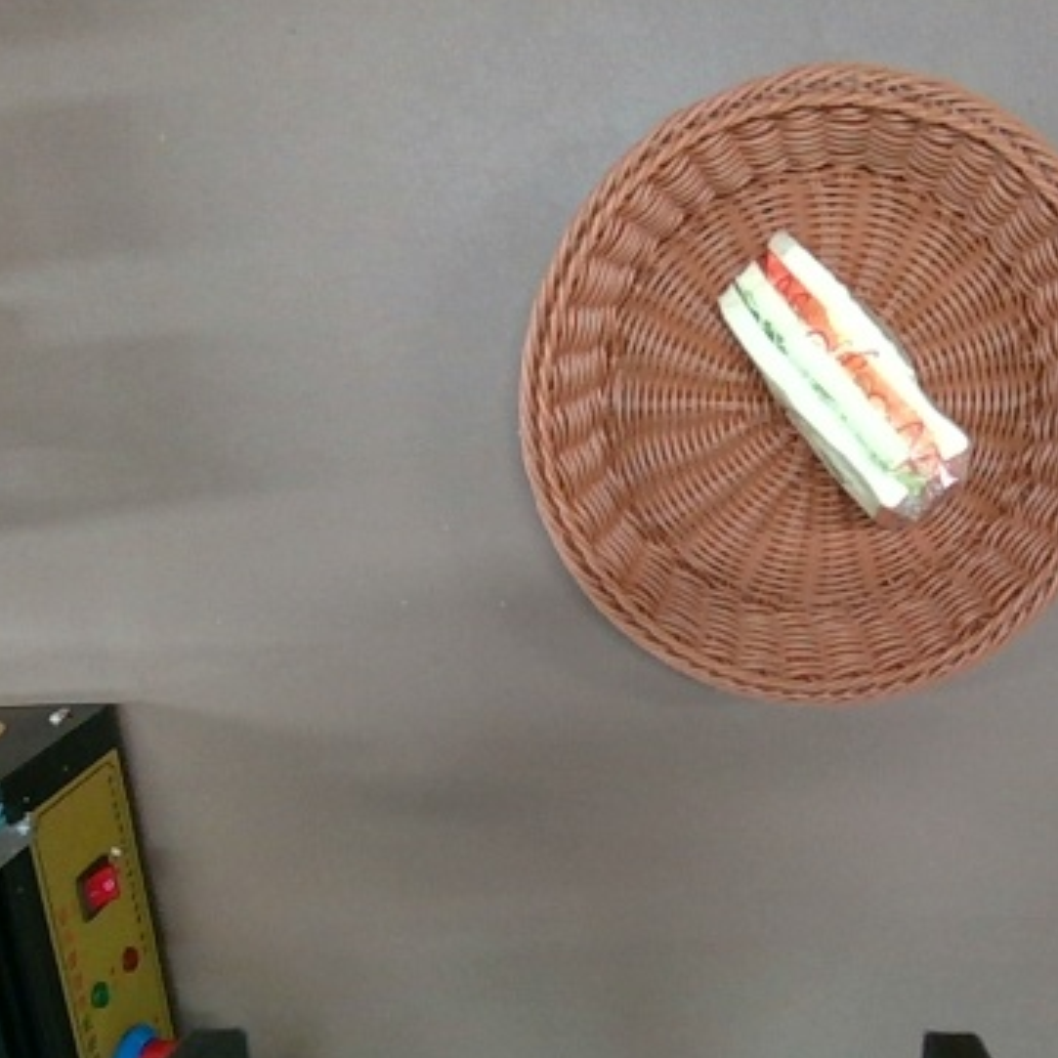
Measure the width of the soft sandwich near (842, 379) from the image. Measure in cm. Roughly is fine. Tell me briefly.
The soft sandwich near (842, 379) has a width of 5 cm.

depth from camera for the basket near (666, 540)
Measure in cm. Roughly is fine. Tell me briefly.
From the viewpoint of this photo, the basket near (666, 540) is 59 cm away.

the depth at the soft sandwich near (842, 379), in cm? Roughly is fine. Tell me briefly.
The distance from the camera to the soft sandwich near (842, 379) is 49 cm.

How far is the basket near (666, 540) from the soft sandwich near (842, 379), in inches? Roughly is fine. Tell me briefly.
Between the basket near (666, 540) and the soft sandwich near (842, 379), the distance is 6 in.

